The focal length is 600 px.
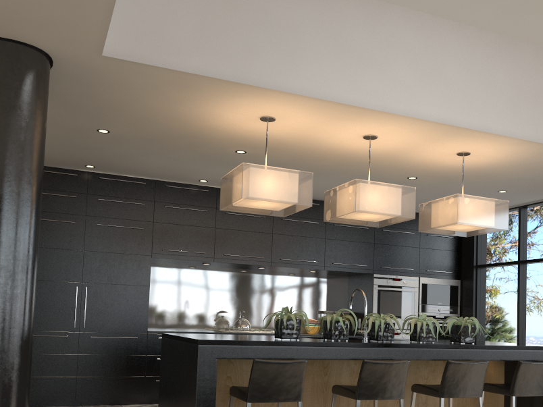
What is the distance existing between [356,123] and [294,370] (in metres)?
2.01

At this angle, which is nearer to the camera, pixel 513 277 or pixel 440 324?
pixel 513 277

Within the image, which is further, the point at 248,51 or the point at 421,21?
the point at 421,21

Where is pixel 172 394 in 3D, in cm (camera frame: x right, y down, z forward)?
(-71, 136, 416)

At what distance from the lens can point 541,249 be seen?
278 inches

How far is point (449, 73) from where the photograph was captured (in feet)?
15.4

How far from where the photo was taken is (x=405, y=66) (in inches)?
179

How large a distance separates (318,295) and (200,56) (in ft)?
15.8

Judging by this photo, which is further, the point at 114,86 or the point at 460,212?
the point at 460,212

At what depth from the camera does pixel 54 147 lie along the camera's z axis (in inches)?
227

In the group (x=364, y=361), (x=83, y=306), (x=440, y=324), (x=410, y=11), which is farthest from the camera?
(x=440, y=324)

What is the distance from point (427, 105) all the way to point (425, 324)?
165 centimetres

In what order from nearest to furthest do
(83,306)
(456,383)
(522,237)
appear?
(456,383) → (83,306) → (522,237)

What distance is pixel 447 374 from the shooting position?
4146 mm

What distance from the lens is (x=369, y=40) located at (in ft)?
14.6

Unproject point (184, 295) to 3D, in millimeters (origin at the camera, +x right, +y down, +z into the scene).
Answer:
(-1098, 1150, 7445)

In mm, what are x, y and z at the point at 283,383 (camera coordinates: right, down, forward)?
(77, 1139, 3688)

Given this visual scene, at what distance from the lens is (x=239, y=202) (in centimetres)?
452

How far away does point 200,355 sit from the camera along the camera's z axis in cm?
361

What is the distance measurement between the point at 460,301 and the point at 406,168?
3109mm

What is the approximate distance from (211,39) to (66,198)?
127 inches

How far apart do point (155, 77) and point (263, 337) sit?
6.40ft

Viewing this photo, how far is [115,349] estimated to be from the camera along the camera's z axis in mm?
6383
